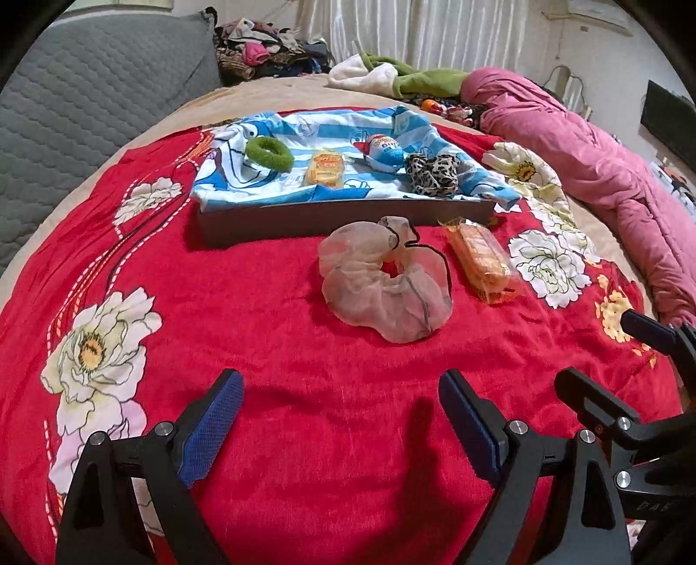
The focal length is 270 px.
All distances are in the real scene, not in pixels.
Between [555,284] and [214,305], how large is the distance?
0.311 m

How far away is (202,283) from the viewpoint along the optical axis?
0.187 metres

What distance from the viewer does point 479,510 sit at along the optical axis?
0.299 feet

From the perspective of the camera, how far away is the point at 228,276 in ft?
0.640

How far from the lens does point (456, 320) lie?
0.169 metres

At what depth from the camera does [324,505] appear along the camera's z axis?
0.099 metres

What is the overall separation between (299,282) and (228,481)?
142 millimetres

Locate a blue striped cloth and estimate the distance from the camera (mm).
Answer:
(304, 126), 347 mm

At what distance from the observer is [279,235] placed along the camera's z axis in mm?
230

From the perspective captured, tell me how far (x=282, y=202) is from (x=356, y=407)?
17.1 cm

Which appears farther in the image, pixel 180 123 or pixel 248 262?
pixel 180 123

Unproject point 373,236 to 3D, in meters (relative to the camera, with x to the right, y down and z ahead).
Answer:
(0.019, -0.038, 0.165)

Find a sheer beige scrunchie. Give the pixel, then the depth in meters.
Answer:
(383, 286), 0.159 meters

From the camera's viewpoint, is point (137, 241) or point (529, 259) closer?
point (137, 241)

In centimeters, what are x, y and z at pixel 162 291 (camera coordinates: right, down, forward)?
(-14.2, -0.5, 17.5)

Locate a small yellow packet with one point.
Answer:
[325, 168]

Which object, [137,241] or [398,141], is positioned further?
[398,141]

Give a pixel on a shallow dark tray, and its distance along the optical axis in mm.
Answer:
(339,217), 230 mm

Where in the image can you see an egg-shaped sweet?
(385, 150)

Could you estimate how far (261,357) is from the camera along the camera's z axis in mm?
149

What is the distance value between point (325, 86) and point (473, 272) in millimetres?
1118

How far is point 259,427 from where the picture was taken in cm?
12.4

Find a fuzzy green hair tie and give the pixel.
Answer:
(269,153)
